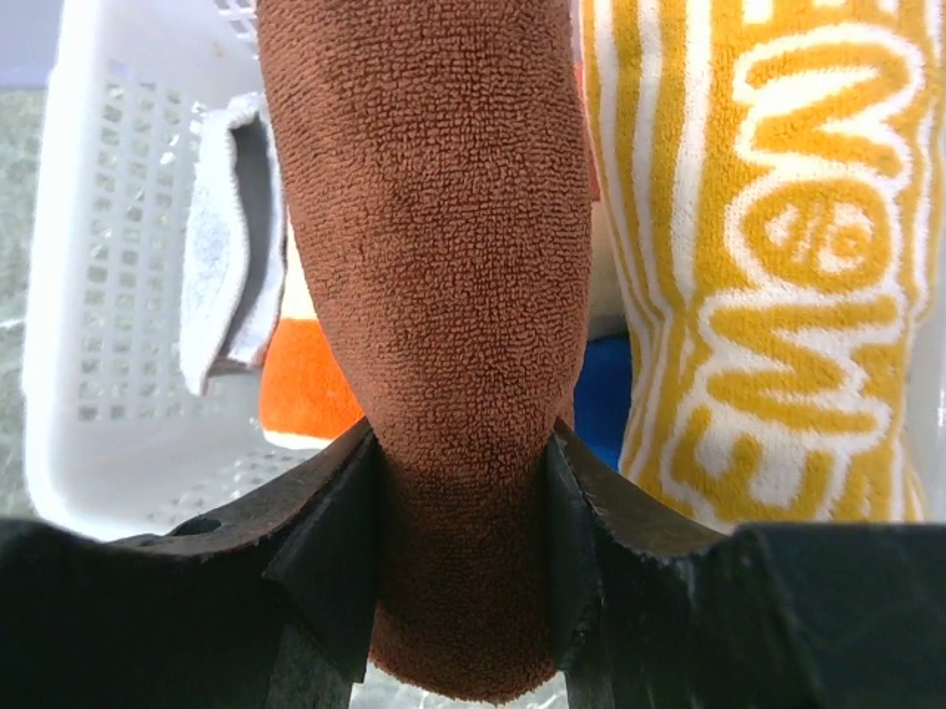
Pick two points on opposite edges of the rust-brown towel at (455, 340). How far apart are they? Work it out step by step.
True span ≈ 5.2 cm
Endpoints: (336, 356), (584, 324)
Apparent span = √((584 - 336)² + (356 - 324)²) = 250 px
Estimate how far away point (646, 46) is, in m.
0.17
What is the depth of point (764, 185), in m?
0.15
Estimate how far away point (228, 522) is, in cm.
7.8
